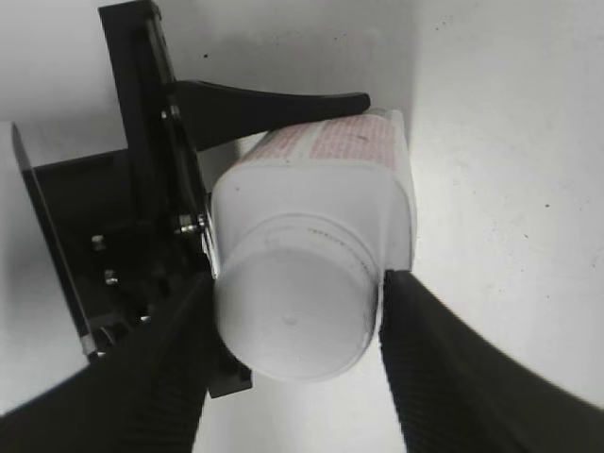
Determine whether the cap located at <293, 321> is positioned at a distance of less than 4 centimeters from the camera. nope
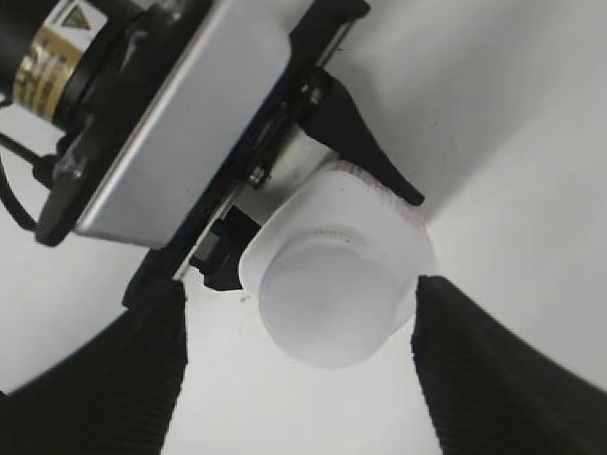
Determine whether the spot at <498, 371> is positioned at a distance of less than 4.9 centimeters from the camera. nope
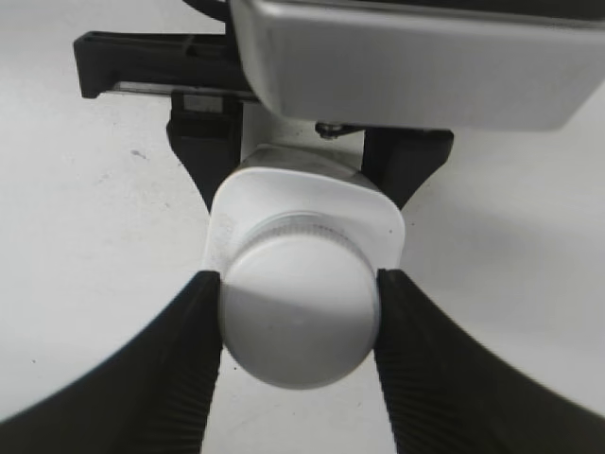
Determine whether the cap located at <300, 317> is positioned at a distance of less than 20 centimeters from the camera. yep
